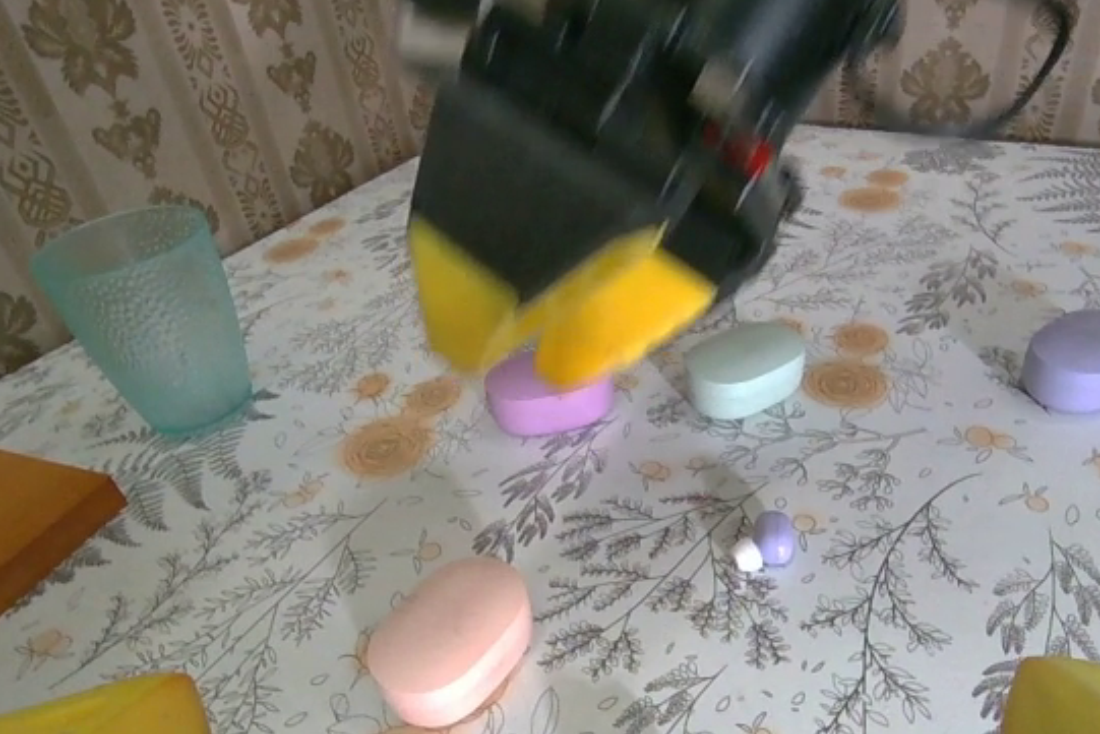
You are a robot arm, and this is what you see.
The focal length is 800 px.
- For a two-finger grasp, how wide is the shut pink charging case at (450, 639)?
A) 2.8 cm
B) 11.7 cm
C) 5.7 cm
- C
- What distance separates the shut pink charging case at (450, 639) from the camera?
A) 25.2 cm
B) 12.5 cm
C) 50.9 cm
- A
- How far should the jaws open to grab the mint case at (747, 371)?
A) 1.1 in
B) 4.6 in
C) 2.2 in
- C
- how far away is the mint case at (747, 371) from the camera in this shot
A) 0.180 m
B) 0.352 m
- B
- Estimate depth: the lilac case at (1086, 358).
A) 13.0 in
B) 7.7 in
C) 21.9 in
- A
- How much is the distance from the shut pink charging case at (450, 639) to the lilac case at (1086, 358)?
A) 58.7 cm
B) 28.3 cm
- B
